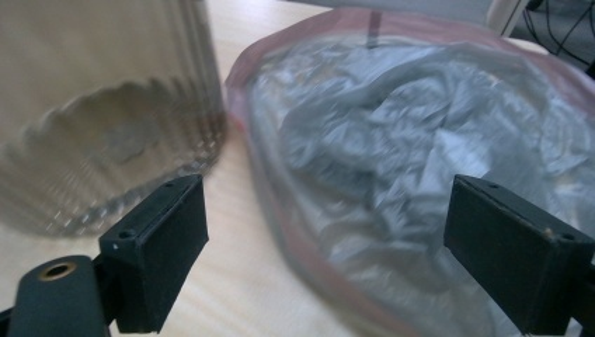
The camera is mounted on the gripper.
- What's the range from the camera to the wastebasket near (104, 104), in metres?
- 0.158 meters
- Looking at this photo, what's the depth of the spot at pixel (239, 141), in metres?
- 0.238 meters
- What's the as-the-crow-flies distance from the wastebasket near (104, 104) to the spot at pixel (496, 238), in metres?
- 0.178 meters
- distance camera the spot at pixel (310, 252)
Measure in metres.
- 0.177 meters
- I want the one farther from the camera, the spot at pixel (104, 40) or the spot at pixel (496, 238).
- the spot at pixel (104, 40)
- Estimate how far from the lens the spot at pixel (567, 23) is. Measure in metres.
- 1.610 meters
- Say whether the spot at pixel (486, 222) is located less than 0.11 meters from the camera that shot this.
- yes
